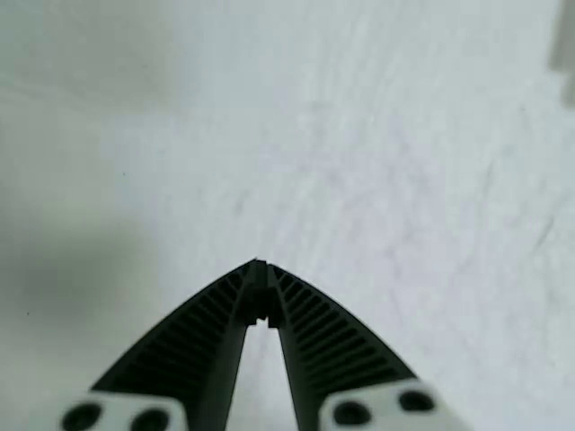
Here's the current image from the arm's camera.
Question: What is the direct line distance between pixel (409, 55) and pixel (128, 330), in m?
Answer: Around 0.188 meters.

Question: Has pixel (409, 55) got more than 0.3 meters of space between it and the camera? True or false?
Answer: false

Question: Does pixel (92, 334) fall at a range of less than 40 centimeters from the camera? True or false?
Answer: true

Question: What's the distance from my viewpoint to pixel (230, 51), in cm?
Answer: Looks like 16.0 centimeters.

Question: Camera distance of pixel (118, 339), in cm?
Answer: The camera is 21.6 centimeters from pixel (118, 339).

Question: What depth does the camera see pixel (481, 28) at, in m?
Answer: Around 0.155 meters.

